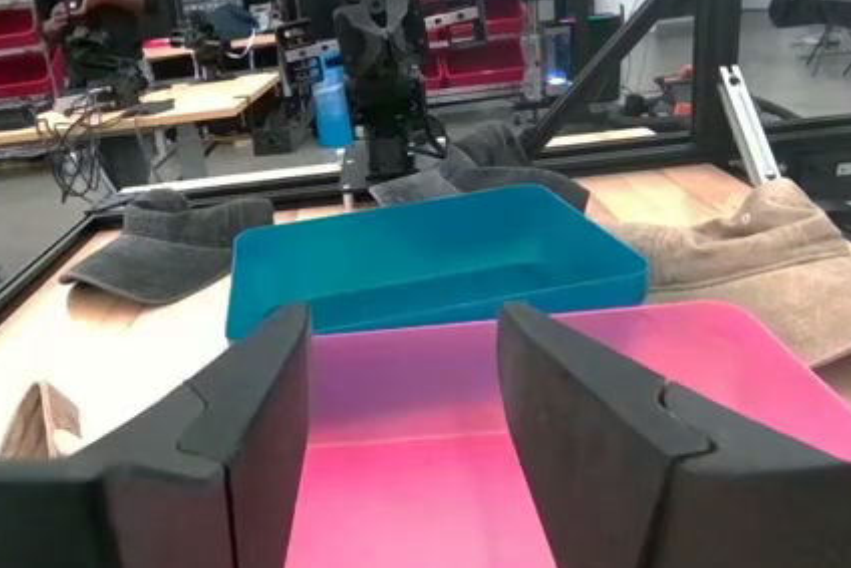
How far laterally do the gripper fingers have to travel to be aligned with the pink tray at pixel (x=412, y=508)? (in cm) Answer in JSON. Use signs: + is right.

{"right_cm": 2.1}

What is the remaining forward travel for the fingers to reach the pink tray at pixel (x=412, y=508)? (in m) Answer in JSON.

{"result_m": 0.162}

